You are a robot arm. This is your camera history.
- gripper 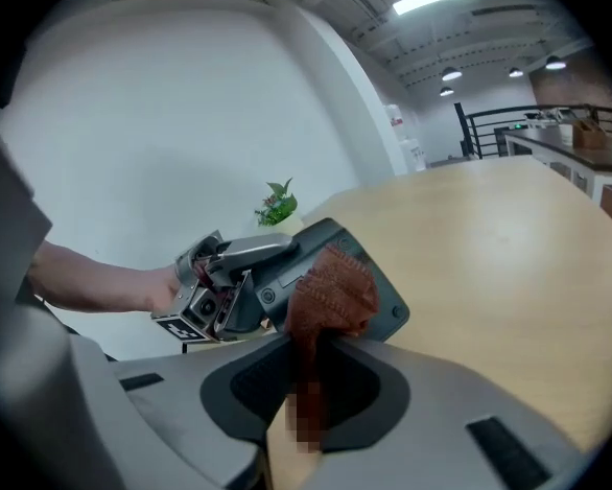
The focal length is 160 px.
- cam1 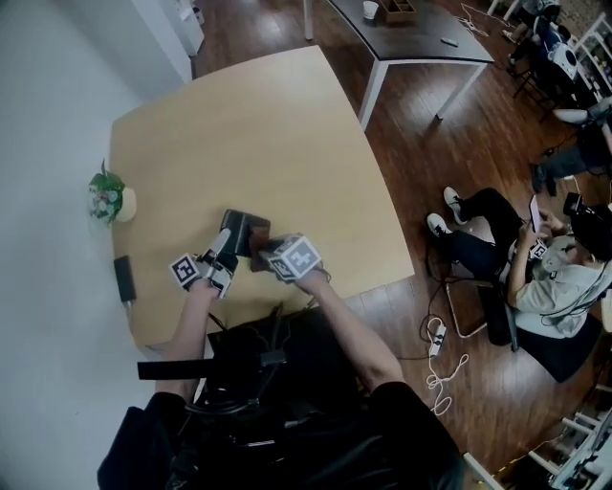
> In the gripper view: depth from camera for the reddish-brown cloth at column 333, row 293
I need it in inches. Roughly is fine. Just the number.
4
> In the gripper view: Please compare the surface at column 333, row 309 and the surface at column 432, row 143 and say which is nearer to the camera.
surface at column 333, row 309
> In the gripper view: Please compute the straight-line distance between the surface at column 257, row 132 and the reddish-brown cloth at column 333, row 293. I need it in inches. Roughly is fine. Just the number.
34
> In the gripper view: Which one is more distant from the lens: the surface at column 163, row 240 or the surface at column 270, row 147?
surface at column 270, row 147
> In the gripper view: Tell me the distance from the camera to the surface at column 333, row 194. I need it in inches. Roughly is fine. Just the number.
38
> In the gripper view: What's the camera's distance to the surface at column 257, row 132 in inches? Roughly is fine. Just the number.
27
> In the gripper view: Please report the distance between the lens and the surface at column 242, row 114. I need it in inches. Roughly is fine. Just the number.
25
